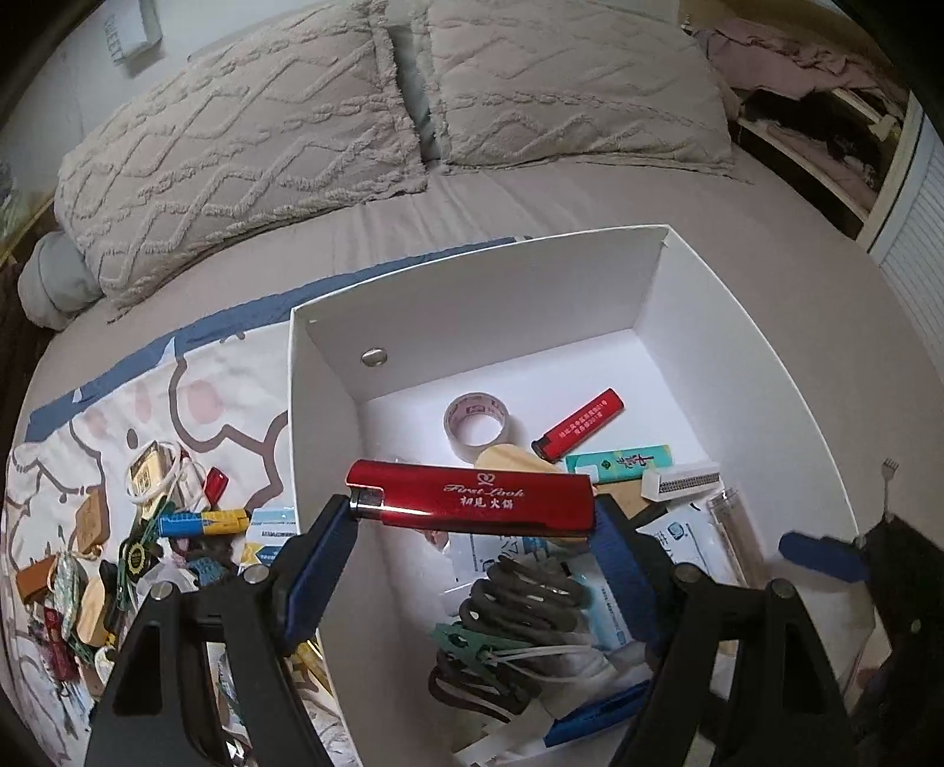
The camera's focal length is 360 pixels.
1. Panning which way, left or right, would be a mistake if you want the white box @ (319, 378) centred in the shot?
Right
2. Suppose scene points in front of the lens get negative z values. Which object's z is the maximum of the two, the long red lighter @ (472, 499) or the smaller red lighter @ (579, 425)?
The long red lighter
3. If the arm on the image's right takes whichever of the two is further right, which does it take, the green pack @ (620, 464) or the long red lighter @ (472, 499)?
The green pack
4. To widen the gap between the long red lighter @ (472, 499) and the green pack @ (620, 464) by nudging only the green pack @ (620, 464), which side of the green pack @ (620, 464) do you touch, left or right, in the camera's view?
Left
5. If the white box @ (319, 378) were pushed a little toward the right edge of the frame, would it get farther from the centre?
No
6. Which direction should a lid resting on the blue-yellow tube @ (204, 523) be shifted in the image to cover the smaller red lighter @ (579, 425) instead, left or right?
Right
